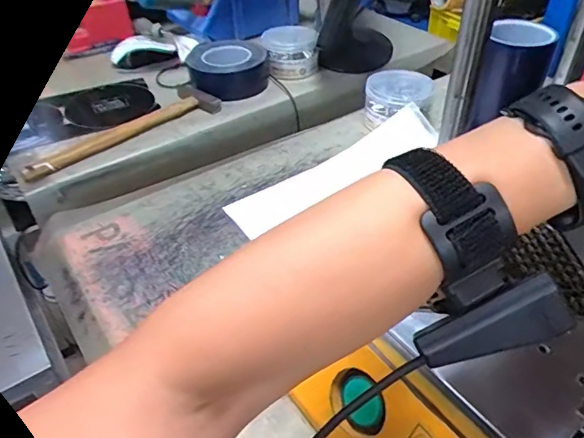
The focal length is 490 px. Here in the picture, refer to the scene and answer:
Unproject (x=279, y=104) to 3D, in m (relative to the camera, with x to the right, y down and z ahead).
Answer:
(-0.020, -0.185, 0.800)

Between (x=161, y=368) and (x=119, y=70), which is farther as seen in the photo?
(x=119, y=70)

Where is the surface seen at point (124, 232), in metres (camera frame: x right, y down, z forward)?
(-0.193, 0.016, 0.567)

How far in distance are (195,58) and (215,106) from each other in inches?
3.88

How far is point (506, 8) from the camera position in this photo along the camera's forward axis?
2.053m

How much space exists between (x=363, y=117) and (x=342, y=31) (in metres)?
0.168

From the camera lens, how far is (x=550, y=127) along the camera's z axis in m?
0.213

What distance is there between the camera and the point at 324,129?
0.744 metres

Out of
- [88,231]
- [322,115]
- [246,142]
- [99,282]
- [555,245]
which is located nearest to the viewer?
[555,245]

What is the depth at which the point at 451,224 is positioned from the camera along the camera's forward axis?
20.4 cm

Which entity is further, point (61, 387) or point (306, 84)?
point (306, 84)

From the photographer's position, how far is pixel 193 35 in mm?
972

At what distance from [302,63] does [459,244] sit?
73.8 centimetres

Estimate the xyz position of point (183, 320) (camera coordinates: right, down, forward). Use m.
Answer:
(-0.045, 0.042, 0.205)

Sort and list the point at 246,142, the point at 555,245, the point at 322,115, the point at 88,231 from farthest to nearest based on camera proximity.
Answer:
the point at 322,115 > the point at 246,142 > the point at 88,231 > the point at 555,245

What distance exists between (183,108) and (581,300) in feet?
1.936

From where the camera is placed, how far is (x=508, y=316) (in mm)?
223

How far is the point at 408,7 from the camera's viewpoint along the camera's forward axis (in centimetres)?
255.8

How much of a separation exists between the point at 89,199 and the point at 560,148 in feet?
1.865

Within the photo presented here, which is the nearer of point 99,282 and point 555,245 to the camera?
point 555,245

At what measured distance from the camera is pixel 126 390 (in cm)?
19.9

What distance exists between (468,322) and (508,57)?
1.664 ft

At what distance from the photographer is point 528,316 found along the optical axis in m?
0.223
